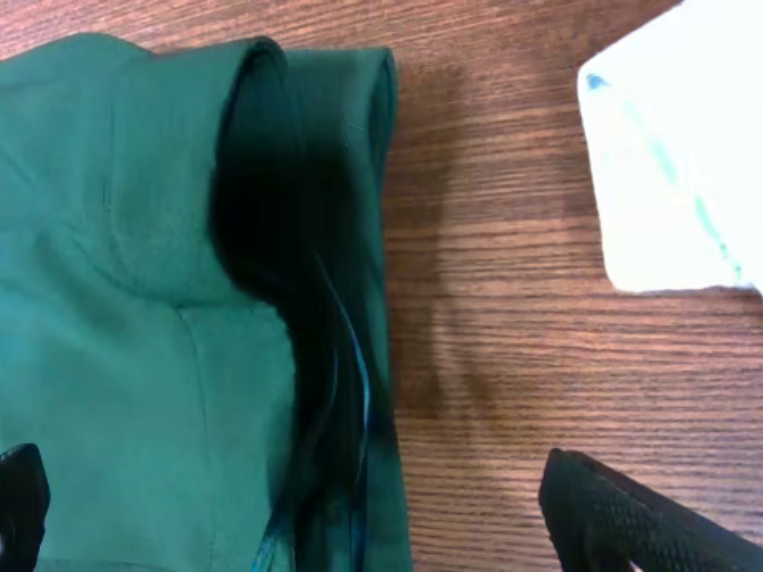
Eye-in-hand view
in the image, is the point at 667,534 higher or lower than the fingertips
lower

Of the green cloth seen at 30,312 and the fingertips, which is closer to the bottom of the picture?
the fingertips

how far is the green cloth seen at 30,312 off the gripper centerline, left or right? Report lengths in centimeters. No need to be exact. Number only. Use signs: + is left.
10

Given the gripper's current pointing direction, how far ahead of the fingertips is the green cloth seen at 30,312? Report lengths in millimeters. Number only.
87

